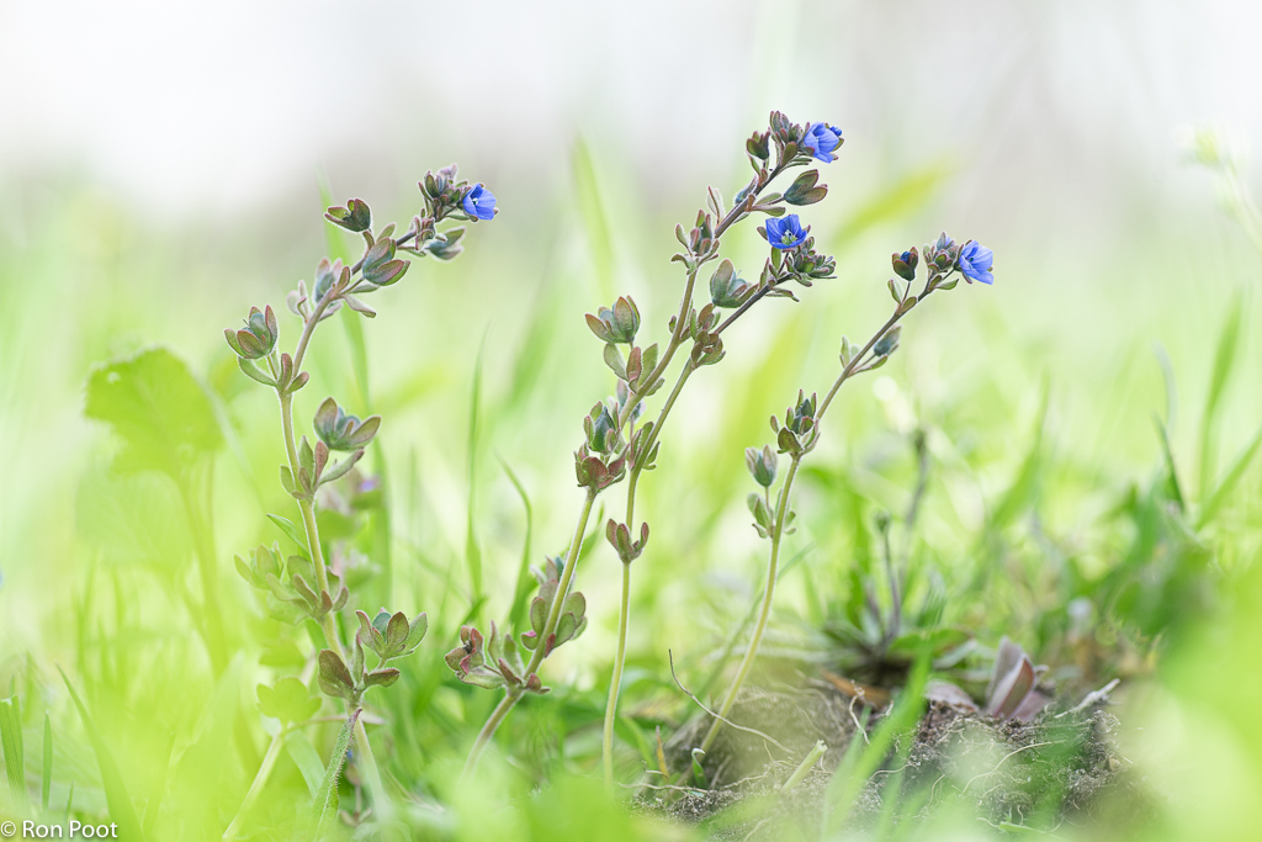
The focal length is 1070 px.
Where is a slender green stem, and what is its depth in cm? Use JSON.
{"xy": [632, 480], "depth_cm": 14.5}
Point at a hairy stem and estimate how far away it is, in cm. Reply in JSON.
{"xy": [625, 572], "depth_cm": 14.3}
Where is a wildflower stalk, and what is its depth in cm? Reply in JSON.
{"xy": [643, 385], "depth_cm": 14.7}
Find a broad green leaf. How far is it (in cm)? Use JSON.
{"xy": [154, 411], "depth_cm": 18.0}
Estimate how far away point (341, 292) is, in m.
0.144
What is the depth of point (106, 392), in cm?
17.9
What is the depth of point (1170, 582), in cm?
18.3
